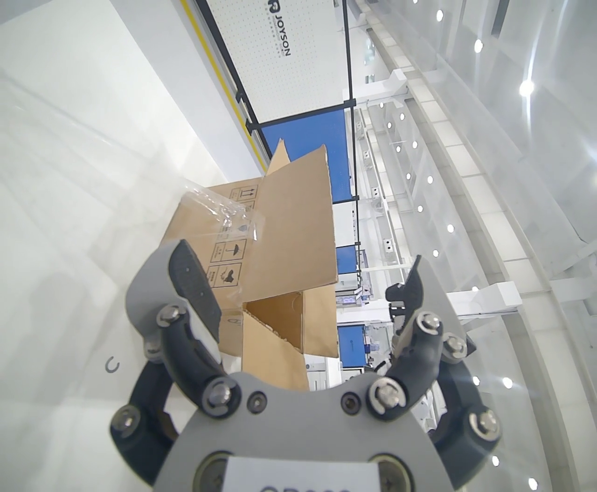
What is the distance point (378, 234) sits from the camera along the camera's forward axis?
680.2 centimetres

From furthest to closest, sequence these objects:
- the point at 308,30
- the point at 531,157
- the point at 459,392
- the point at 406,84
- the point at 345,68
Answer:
the point at 406,84
the point at 531,157
the point at 345,68
the point at 308,30
the point at 459,392

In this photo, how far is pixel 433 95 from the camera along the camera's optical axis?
565.8 cm

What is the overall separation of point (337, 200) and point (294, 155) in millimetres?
989

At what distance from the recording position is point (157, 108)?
1.199 ft

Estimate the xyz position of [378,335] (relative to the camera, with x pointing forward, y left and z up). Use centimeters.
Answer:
(651.3, -220.0, -262.9)

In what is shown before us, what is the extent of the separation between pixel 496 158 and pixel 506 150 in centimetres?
27.1

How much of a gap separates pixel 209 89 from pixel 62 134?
1.901 meters

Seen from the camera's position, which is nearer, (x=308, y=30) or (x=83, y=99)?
(x=83, y=99)

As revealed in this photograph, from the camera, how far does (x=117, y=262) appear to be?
276 millimetres

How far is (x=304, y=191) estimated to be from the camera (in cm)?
30.4

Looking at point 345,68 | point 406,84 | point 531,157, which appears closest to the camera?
point 345,68

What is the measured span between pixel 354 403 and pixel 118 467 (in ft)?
1.175

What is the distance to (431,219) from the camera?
20.699ft

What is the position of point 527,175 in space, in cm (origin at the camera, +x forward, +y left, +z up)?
(390.3, -421.0, 132.9)

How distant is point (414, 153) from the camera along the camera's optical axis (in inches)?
254.33

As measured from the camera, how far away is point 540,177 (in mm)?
3662

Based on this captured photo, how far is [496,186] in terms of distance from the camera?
15.060ft

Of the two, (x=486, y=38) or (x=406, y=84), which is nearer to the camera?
(x=486, y=38)

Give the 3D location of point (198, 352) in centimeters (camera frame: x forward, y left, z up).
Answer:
(7.0, 3.4, -3.4)

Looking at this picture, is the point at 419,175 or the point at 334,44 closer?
the point at 334,44

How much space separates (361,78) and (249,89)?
602.0 centimetres

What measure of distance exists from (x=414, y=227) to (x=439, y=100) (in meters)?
3.458
